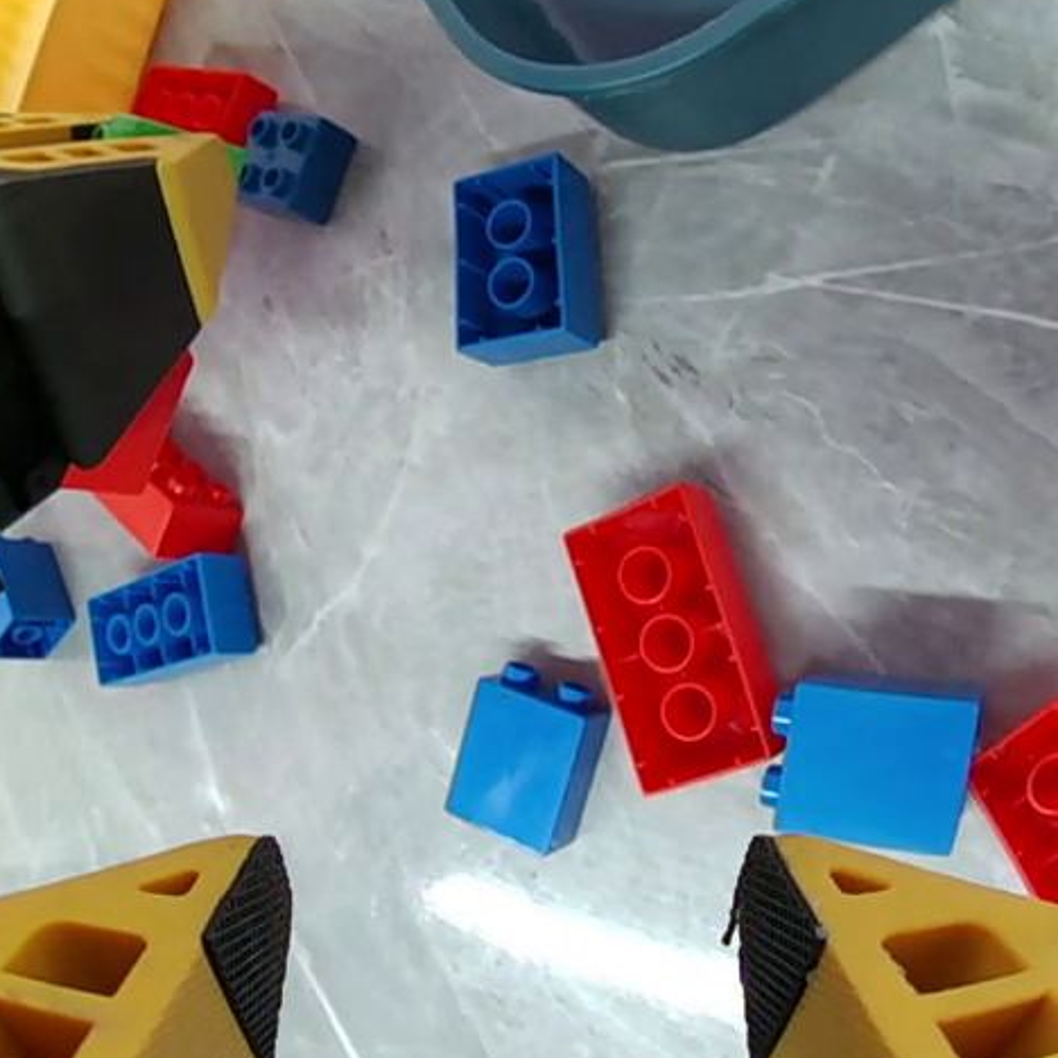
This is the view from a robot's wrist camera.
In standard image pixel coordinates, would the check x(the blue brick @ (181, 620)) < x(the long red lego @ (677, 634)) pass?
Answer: Yes
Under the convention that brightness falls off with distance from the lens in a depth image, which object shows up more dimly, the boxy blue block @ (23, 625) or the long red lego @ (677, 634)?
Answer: The boxy blue block
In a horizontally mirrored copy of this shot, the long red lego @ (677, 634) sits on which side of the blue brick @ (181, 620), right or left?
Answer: Left
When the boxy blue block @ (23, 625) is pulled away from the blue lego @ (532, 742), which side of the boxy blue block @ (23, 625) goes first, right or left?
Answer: Left
